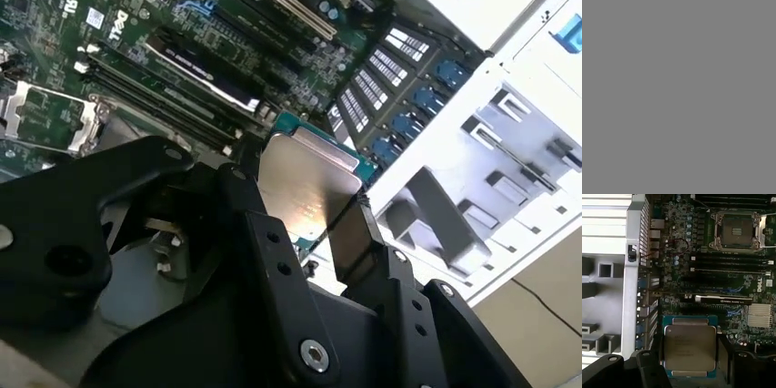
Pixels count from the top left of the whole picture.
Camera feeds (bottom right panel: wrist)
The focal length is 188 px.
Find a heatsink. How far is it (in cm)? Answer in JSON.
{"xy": [758, 315], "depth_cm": 35.8}
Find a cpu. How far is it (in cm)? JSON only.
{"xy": [688, 347], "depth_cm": 15.6}
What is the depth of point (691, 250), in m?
0.363
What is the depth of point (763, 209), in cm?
35.4
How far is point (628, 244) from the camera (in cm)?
21.8
